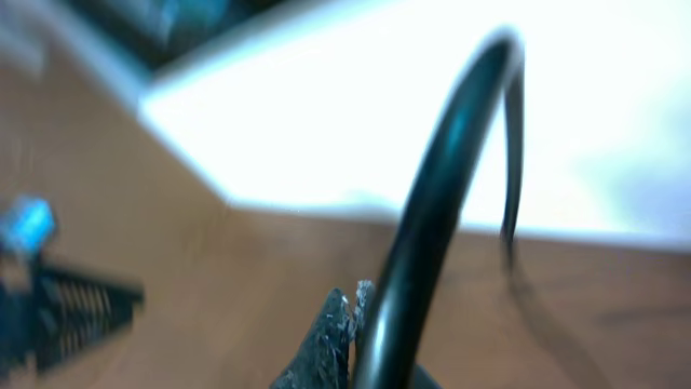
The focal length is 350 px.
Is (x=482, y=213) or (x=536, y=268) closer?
(x=536, y=268)

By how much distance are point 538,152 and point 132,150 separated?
0.873m

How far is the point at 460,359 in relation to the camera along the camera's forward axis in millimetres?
437

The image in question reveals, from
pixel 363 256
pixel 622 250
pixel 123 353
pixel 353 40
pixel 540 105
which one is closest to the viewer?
pixel 540 105

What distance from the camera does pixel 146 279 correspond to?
2.949 ft

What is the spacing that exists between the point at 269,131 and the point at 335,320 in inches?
22.69

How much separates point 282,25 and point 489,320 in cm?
46.3

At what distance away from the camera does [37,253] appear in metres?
0.289

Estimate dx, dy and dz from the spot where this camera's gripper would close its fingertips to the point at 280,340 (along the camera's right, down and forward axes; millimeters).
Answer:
(-108, 222, 511)

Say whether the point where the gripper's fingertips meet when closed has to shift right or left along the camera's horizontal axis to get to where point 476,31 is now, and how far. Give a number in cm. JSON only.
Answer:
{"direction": "right", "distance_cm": 12.3}

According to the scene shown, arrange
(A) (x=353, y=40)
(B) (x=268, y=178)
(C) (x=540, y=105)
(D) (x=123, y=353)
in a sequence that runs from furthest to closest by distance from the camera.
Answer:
(D) (x=123, y=353) > (B) (x=268, y=178) > (A) (x=353, y=40) > (C) (x=540, y=105)

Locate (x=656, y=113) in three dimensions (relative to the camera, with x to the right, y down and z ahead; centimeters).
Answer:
(26.8, -6.7, 29.5)

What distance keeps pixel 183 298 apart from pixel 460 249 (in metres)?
0.672

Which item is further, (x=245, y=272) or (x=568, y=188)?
(x=245, y=272)

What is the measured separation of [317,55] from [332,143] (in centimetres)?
15.5

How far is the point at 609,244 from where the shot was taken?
43.5 centimetres

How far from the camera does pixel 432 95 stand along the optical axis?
39.3cm

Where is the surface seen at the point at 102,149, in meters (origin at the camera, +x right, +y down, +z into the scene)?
(-0.560, -0.101, 0.810)

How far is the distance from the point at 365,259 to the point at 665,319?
1.307ft

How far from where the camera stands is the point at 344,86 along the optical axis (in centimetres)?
44.8

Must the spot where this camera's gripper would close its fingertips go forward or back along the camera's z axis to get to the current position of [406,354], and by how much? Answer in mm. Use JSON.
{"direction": "back", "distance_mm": 40}

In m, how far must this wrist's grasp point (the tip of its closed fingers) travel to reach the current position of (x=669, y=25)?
0.320

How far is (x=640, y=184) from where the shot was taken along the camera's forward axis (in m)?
0.351

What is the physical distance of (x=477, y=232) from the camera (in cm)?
54.6

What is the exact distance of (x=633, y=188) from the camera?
36.0 cm

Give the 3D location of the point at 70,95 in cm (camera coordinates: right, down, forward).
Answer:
(-59.8, -21.4, 76.5)
